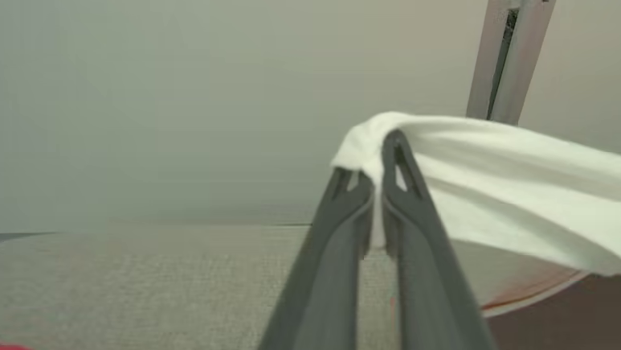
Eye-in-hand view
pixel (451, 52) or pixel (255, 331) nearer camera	Pixel (255, 331).
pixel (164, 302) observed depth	27.5 centimeters.
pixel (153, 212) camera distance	68.9 centimeters.
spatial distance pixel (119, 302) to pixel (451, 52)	42.4 centimeters.
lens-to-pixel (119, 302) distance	27.8 centimeters.
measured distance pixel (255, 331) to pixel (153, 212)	49.0 centimeters.
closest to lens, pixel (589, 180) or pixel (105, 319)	Pixel (589, 180).
